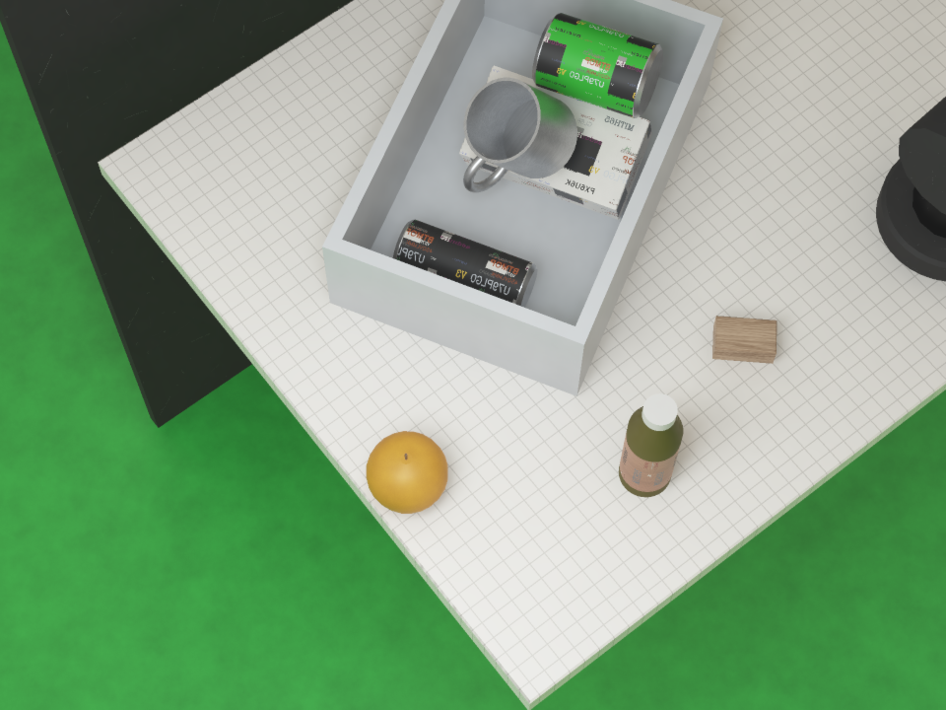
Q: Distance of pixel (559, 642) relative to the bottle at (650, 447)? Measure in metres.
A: It comes to 0.20 m.
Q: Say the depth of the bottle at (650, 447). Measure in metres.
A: Maybe 1.73 m.
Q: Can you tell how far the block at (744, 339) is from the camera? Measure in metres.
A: The block at (744, 339) sits about 1.88 m away.
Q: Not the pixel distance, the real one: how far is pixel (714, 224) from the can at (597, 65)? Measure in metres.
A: Straight line: 0.22 m.
